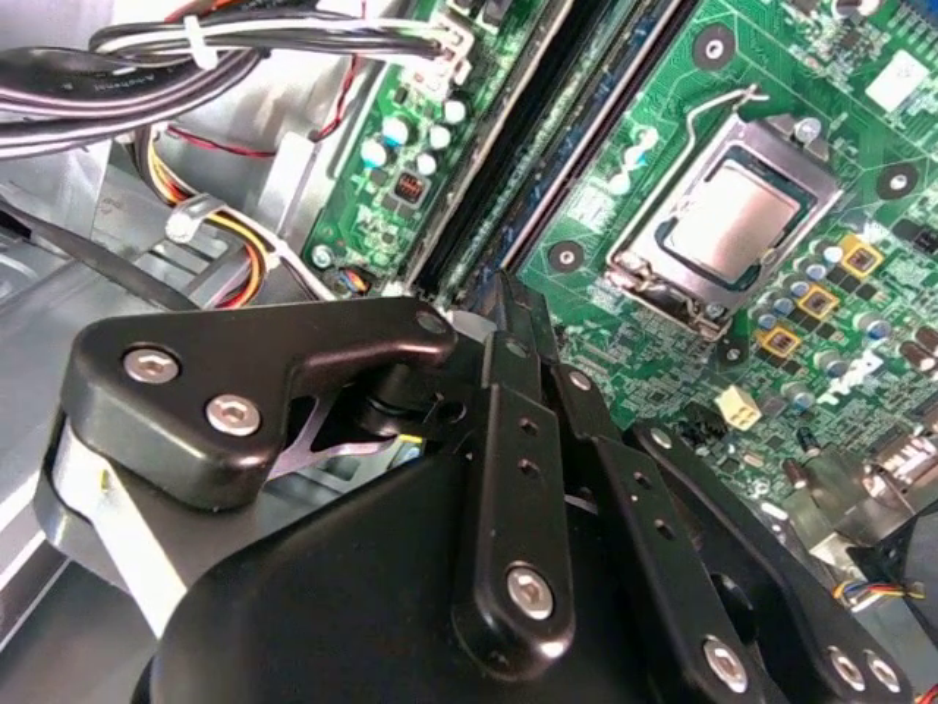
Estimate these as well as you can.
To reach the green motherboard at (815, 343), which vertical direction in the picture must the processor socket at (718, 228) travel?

Down.

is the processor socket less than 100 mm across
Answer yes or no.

Yes.

